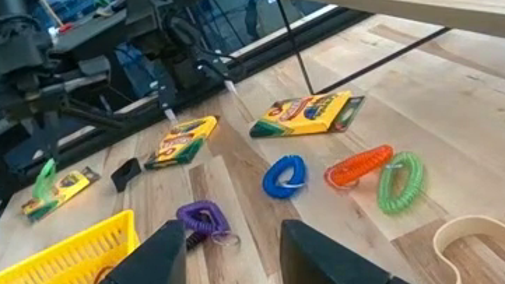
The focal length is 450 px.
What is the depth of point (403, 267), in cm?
28.3
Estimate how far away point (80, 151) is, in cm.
76.4
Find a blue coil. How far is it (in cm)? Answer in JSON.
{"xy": [280, 190], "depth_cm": 40.6}
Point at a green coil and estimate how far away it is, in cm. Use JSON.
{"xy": [392, 204], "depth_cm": 32.8}
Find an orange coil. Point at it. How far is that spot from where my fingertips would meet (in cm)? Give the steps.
Where the fingertips would meet: at (246, 237), depth ≈ 10.9 cm
Orange coil: at (367, 160), depth ≈ 37.9 cm
Forward = object depth − fingertip depth = 37.9 − 10.9 = 27.0 cm
Right of the fingertips ≈ 12.7 cm
Down from the fingertips ≈ -1.9 cm
Distance = √(forward² + right² + down²) = √(27.0² + 12.7² + (-1.9)²) = 29.9 cm
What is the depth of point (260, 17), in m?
3.57
